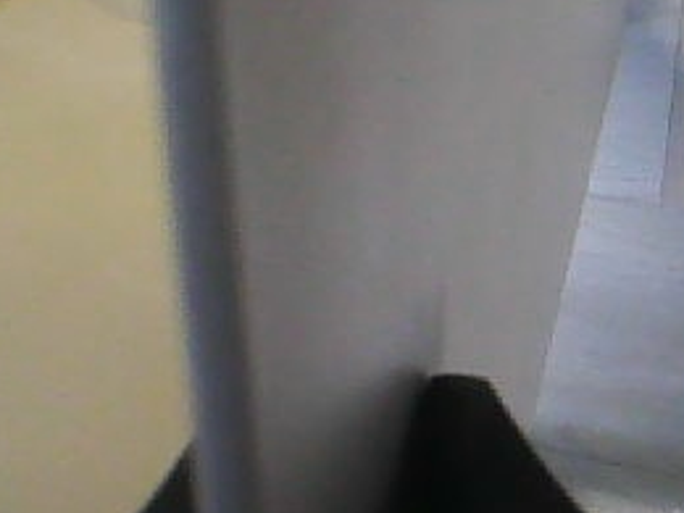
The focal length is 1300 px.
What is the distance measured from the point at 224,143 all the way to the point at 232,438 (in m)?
0.025

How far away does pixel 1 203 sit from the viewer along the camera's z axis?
367 mm

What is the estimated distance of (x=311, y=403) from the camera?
0.262 ft

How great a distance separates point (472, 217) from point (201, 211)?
0.063m

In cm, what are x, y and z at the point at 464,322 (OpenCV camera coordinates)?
(1.2, 0.6, 12.6)

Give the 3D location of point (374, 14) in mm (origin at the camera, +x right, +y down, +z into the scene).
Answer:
(2, -14, 74)

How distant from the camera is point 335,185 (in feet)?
0.240

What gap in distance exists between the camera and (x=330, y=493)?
8.4cm

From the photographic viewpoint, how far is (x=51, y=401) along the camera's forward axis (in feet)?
0.959

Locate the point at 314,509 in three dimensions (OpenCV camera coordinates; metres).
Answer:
(-0.002, 0.016, 0.087)

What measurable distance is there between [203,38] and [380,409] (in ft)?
0.151

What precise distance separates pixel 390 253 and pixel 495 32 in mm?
31

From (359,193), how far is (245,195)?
1.9cm

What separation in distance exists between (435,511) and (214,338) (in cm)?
4.2

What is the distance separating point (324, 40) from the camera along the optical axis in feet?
0.218

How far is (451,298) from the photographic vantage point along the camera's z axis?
4.59 inches

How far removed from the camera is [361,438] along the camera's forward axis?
90mm

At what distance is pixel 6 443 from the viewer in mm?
284
